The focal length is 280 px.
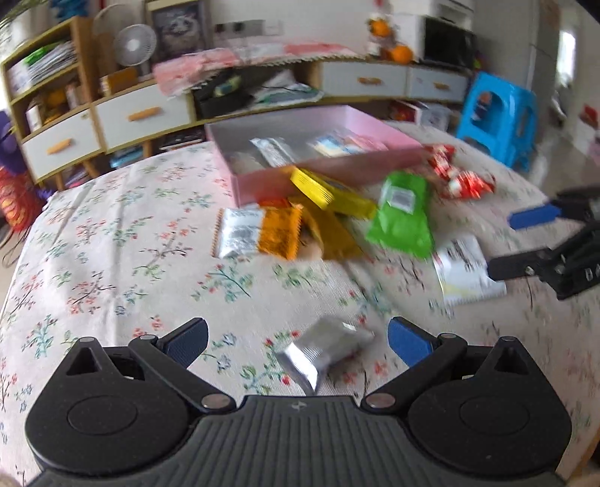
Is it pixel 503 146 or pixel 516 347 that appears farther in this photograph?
pixel 503 146

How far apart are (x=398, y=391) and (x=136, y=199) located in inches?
14.09

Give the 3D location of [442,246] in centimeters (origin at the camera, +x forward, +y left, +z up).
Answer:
(22.6, -12.9, 0.7)

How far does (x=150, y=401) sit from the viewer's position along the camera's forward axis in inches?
2.11

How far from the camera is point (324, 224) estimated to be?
0.805ft

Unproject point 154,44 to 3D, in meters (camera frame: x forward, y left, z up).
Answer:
(0.748, 0.557, 0.821)

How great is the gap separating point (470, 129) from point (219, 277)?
1.465m

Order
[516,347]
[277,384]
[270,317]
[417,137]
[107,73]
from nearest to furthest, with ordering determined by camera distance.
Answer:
[516,347] < [277,384] < [270,317] < [417,137] < [107,73]

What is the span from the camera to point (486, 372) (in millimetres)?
63

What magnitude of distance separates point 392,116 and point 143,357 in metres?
1.724

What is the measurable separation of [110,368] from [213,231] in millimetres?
208

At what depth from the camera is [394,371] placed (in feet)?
0.523

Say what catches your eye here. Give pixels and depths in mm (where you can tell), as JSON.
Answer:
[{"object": "pink box", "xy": [326, 171], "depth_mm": 286}, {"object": "small silver packet", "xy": [324, 350], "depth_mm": 158}, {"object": "green pack", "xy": [403, 213], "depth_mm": 215}, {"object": "floral cloth", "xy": [112, 262], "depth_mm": 235}, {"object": "blue stool", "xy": [498, 116]}]

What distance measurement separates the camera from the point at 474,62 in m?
1.073

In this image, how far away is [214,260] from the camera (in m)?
0.234

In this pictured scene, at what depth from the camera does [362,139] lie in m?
0.361

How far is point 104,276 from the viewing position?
0.222 metres

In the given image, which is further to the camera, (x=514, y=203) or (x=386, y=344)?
(x=514, y=203)
